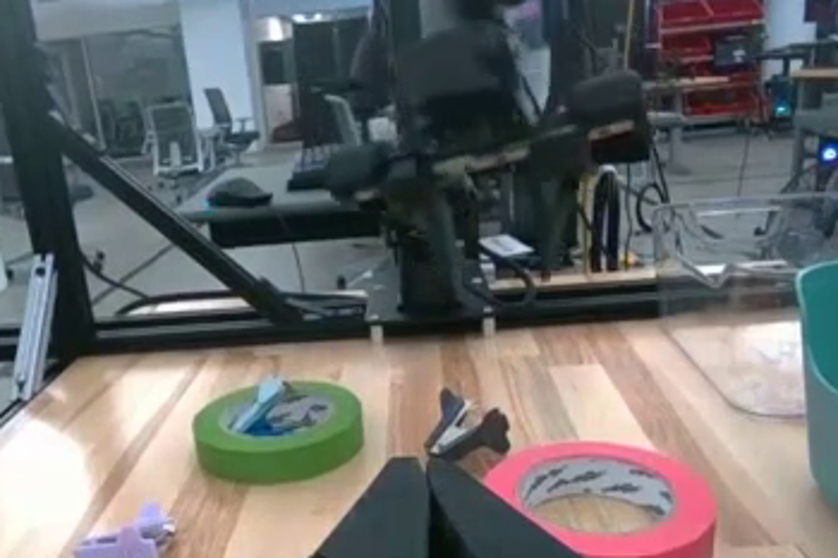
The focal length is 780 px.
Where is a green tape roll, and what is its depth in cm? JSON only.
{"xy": [305, 453], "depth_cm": 50.5}
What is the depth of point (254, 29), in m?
4.576
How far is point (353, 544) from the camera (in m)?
0.077
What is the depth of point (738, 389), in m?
0.558
